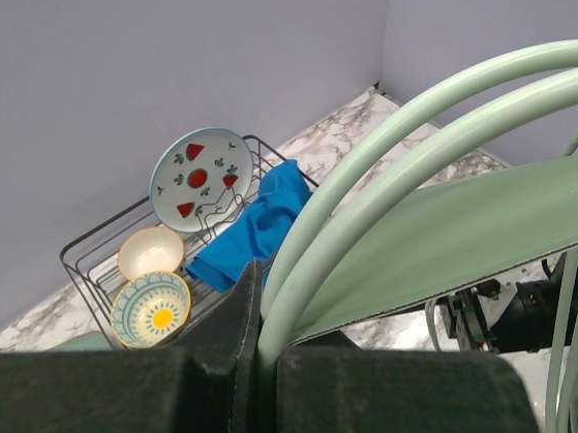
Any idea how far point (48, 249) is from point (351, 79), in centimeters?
73.0 cm
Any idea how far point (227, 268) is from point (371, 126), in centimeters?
51.2 cm
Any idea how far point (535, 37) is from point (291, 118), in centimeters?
48.5 cm
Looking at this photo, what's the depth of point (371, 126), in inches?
37.4 in
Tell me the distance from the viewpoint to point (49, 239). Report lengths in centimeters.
67.2 cm
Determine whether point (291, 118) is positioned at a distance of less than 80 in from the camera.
yes
